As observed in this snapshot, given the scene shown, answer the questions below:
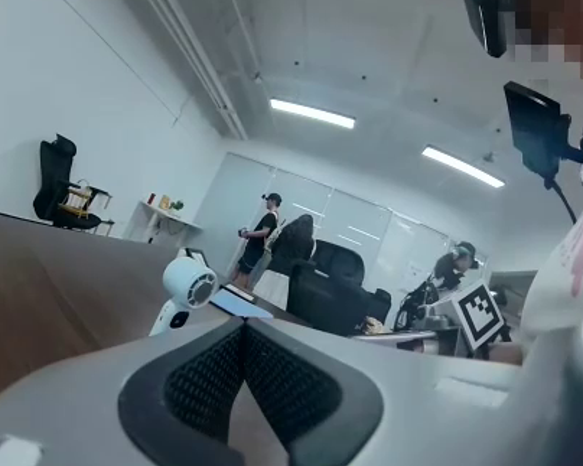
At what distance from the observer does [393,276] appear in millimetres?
3569

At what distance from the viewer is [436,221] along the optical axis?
367.9 centimetres

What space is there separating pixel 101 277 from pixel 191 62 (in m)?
3.047

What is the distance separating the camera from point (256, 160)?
156.51 inches

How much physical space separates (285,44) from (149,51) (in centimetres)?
195.0

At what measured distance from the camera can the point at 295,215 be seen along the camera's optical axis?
3.779 metres

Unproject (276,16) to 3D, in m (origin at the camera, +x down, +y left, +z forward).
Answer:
(-2.906, 0.043, 2.156)

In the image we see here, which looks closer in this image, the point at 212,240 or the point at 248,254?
the point at 248,254

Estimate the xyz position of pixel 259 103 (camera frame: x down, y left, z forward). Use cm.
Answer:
(-250.5, 54.4, 374.2)

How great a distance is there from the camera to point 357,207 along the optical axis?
376.2 centimetres

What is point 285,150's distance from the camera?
3987 millimetres

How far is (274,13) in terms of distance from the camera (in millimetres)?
2115

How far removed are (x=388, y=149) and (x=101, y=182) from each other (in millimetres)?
4661

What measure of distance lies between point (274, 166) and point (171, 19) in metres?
2.846

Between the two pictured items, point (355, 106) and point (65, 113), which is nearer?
point (65, 113)

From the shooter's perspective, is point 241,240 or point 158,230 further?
point 241,240

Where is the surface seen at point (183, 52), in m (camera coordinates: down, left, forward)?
(-2.270, 1.239, 1.961)

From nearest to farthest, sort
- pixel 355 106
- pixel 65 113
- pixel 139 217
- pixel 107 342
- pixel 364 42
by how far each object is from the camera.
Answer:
pixel 107 342 < pixel 65 113 < pixel 364 42 < pixel 139 217 < pixel 355 106

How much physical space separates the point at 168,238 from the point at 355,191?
10.933 ft

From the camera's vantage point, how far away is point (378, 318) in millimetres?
3092

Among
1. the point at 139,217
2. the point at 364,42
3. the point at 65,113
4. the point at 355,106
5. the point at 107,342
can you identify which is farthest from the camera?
the point at 355,106

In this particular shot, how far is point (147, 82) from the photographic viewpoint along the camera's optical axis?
1973 mm

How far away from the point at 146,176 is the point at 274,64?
2.787 m
